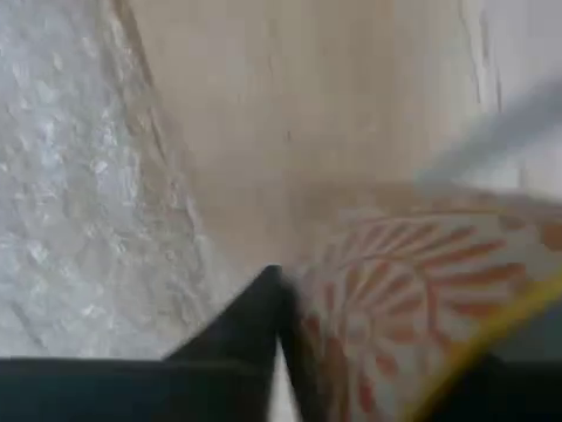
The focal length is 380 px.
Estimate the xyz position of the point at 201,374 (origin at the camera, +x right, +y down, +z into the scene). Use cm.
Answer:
(-0.7, 1.5, 3.4)

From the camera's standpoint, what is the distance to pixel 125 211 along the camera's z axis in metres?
0.128

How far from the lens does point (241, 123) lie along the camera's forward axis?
0.132m

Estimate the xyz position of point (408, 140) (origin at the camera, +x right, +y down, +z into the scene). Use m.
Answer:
(0.050, -0.028, 0.154)

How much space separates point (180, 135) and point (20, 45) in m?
0.052

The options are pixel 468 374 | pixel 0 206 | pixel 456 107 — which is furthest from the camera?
pixel 456 107

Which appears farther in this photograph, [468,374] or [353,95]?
[353,95]

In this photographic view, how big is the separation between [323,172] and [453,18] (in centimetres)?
7.6

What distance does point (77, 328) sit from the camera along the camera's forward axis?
132 millimetres

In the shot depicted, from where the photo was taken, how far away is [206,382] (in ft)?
0.111

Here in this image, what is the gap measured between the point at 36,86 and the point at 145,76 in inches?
1.27

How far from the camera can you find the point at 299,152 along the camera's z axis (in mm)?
141

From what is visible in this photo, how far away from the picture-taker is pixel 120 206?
0.416 feet

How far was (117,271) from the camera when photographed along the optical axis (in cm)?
13.1

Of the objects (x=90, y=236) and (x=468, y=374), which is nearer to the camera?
(x=468, y=374)

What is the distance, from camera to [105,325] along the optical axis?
0.441 ft

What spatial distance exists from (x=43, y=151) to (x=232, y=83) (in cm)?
6.4

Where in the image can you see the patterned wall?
(392, 306)
